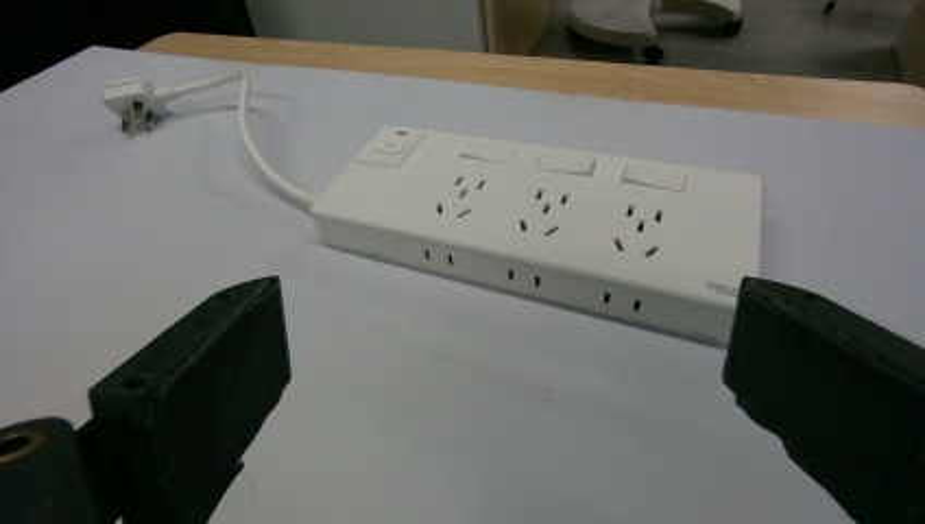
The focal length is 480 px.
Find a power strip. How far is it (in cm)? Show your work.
Pixel: (546, 223)
Opposite edges: (346, 171), (758, 266)
Size in pixels = √((758 - 346)² + (266 - 171)²) = 423 px
True size ≈ 20.9 cm
Distance from the camera = focal length × true size / size in pixels = 480 × 20.9 / 423 = 23.7 cm
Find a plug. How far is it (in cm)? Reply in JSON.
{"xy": [125, 101], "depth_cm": 37.6}
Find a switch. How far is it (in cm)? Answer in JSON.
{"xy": [391, 149], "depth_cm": 27.7}
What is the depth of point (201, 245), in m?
0.28
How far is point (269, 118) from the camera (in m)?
0.38
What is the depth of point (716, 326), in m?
0.19
